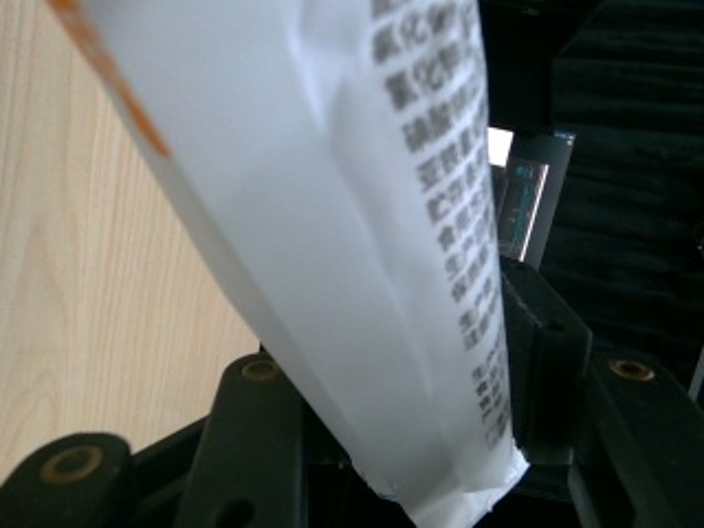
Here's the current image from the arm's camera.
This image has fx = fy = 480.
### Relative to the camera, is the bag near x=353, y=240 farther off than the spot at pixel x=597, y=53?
nope

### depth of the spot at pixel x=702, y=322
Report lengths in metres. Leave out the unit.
2.08

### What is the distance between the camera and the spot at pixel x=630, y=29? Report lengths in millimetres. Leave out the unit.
2145

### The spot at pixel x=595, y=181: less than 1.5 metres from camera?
nope

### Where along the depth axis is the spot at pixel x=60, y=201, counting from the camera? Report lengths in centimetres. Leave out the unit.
22

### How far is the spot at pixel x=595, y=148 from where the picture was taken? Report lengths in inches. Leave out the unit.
84

